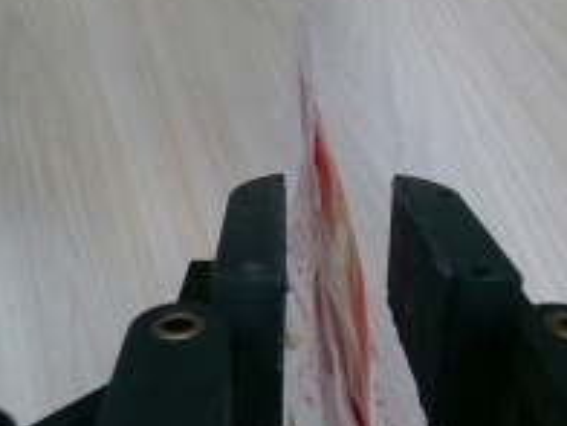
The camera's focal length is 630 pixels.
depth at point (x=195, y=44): 332 millimetres
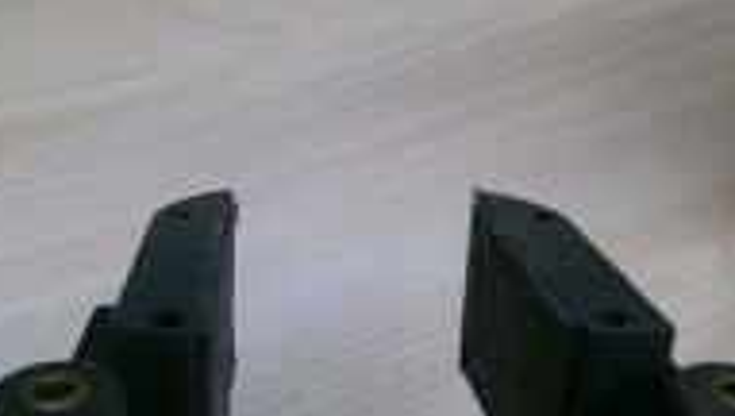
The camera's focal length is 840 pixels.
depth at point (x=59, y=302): 133 millimetres
